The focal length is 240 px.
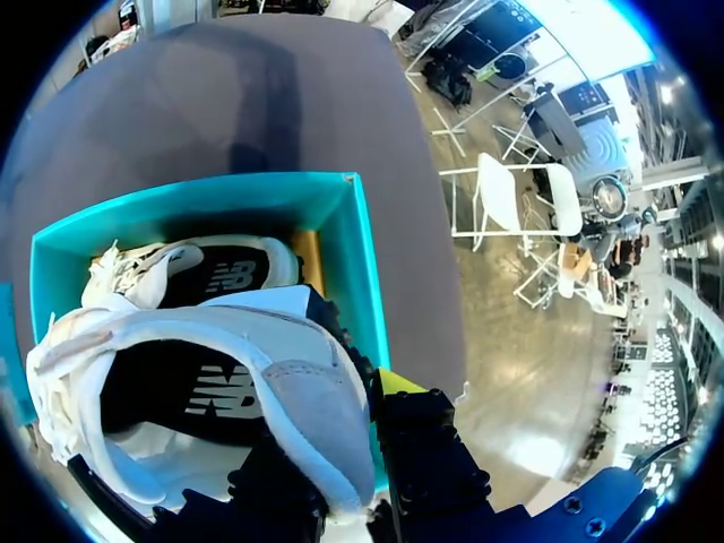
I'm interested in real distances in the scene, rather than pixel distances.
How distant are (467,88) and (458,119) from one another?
14.29 inches

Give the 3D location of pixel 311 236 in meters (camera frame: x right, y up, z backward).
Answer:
(-0.063, 0.052, -0.303)

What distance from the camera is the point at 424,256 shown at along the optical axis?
375mm

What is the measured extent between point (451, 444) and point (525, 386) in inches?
97.27

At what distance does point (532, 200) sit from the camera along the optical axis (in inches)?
76.79

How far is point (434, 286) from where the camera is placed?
1.243 ft

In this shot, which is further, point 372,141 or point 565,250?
point 565,250

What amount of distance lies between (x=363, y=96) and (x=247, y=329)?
0.463 meters

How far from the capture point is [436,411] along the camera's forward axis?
0.079m

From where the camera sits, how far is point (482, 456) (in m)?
1.468

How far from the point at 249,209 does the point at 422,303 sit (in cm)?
28.1

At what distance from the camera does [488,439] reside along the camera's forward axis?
148.9 centimetres

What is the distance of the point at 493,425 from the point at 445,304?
76.42 inches

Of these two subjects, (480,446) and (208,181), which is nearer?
(208,181)

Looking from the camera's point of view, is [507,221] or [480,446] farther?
[480,446]

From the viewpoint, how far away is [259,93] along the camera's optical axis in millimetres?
288

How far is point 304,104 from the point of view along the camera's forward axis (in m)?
0.317

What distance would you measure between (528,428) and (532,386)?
61.5 cm

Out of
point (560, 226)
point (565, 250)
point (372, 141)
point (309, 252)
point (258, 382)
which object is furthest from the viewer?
point (565, 250)

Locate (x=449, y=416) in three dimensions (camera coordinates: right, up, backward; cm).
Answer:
(3.5, -5.4, -7.7)

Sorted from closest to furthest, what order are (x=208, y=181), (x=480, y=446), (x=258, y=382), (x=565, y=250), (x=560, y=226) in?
(x=258, y=382), (x=208, y=181), (x=560, y=226), (x=565, y=250), (x=480, y=446)

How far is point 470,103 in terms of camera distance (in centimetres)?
165.9

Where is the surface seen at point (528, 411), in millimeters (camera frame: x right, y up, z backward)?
(1780, -1417, -1760)
